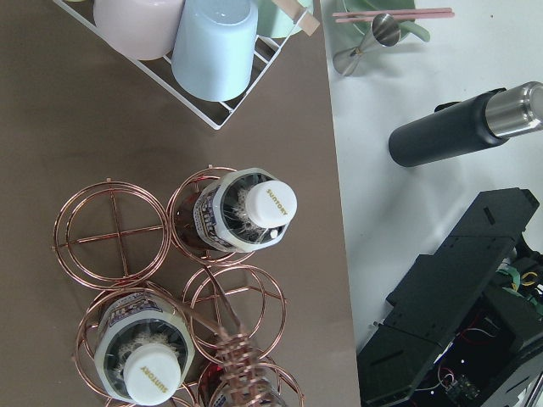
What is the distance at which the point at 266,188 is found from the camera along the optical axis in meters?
0.249

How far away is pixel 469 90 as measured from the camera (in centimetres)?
72.4

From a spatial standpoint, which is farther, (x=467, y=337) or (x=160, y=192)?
(x=467, y=337)

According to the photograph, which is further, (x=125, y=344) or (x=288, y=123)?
(x=288, y=123)

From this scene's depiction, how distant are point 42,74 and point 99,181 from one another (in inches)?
4.87

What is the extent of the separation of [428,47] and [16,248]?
2.282 ft

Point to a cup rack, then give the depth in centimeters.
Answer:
[218, 126], 45.4 centimeters

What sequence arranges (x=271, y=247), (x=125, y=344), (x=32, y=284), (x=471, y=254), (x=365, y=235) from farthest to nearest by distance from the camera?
(x=365, y=235)
(x=471, y=254)
(x=271, y=247)
(x=32, y=284)
(x=125, y=344)

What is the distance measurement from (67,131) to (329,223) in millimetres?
317

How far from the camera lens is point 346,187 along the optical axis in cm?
62.6

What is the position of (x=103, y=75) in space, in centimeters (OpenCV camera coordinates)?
(-18.3, -14.2, 42.7)

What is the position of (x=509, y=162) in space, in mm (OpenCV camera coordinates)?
(447, -82, 742)

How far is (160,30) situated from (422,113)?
50.1cm

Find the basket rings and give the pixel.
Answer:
(109, 232)

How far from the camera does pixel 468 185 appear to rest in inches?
27.84

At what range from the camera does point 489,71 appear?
2.436 feet

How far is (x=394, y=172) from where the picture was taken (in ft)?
2.160

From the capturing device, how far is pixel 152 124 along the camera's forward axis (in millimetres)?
441

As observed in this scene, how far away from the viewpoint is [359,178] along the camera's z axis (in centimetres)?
63.5
